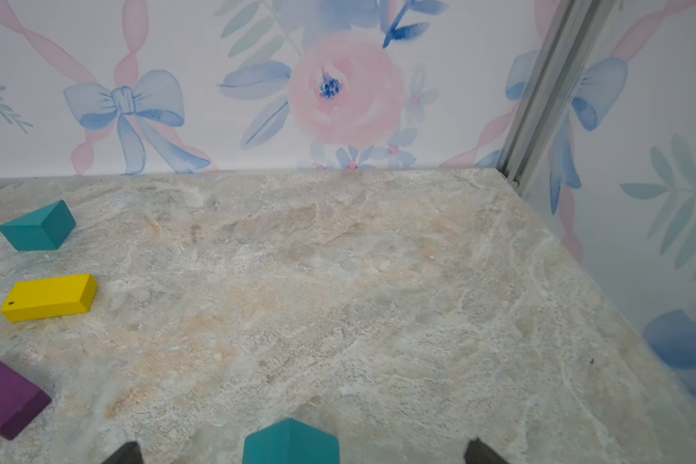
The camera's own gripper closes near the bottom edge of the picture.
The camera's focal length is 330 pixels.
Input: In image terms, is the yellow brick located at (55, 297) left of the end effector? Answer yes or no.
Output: Yes
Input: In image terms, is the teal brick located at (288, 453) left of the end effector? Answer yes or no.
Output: Yes
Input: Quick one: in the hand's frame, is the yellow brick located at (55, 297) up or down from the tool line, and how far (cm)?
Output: You'd move 4.7 centimeters down.
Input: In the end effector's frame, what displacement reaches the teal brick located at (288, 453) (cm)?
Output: It's 1.1 centimeters left, 6.7 centimeters down and 5.0 centimeters forward in the gripper's frame.
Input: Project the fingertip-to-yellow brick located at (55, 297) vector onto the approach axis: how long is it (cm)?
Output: Looks like 16.2 centimeters.
